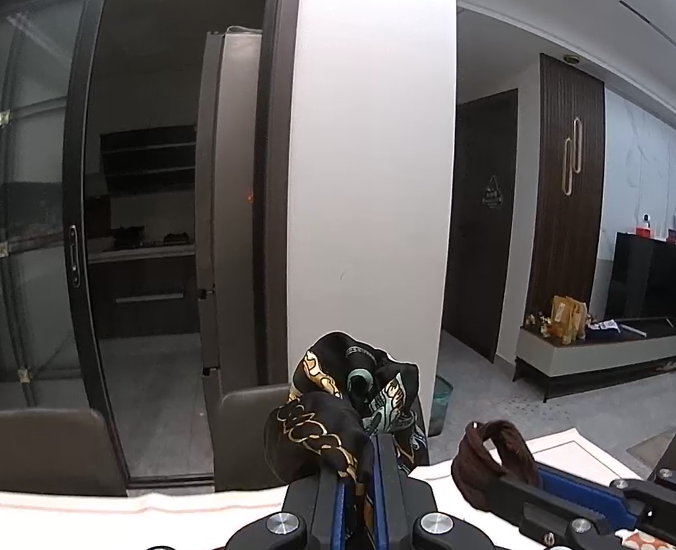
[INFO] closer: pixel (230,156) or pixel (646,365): pixel (230,156)
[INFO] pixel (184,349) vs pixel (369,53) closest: pixel (369,53)
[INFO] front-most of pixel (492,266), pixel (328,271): pixel (328,271)
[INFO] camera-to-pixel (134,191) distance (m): 3.15
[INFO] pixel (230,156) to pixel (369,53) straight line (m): 0.62
